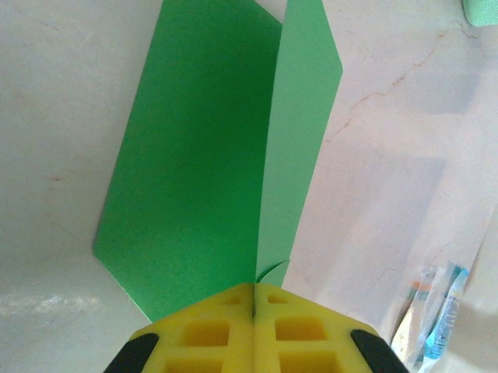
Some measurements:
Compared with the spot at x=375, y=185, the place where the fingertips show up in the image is lower.
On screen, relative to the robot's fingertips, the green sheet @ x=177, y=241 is higher.
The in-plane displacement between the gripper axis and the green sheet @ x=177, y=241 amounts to 1 inch left and 0 inches up.
